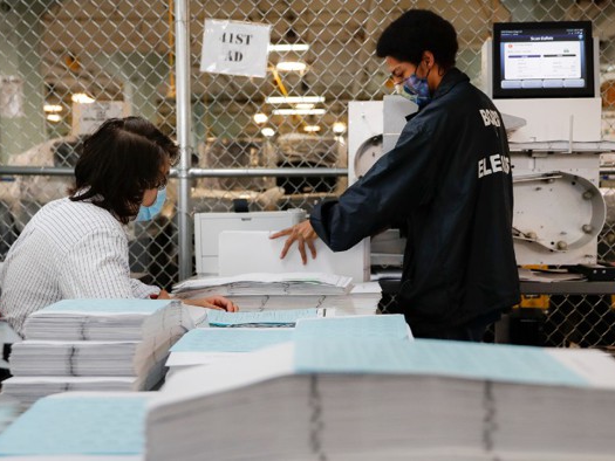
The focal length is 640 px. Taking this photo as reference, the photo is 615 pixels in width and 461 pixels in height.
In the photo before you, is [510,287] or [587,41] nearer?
[510,287]

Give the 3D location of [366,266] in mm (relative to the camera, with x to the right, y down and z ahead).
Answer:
(224, 137, 2468)

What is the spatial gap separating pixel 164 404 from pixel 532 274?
251 centimetres

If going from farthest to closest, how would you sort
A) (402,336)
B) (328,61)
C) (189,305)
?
(328,61)
(189,305)
(402,336)

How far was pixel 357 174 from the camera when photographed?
9.15 ft

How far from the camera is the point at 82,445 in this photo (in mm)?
780

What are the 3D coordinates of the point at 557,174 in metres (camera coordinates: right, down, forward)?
(1.07, -0.24, 2.76)

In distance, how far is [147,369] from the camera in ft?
3.81

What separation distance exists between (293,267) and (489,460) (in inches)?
69.7

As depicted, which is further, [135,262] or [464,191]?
[135,262]

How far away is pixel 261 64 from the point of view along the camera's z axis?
3.33 m

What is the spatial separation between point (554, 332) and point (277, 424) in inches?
145

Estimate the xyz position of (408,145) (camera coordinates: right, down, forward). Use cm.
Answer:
(33, -28, 214)

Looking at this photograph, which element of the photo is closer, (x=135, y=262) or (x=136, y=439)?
(x=136, y=439)

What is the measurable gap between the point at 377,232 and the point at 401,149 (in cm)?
30

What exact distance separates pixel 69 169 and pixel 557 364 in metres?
2.97

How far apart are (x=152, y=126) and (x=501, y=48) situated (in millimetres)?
1643

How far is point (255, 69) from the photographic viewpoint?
11.0 feet

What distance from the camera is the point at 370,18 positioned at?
26.6 feet

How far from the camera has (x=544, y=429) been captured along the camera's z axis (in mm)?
616

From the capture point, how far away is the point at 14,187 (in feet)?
15.2

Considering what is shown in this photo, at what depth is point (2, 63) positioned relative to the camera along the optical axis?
7.79 meters

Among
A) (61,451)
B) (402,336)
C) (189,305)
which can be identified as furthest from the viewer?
(189,305)
